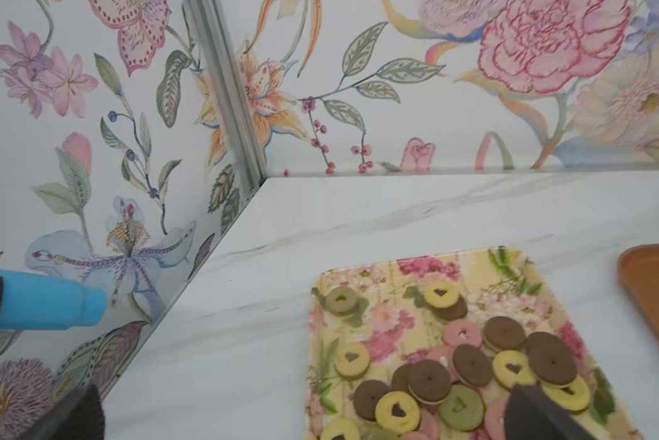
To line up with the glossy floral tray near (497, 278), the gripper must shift right.
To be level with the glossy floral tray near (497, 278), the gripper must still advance 24.8 centimeters.
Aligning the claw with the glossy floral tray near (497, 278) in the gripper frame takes 17.9 centimeters right and 17.2 centimeters down.
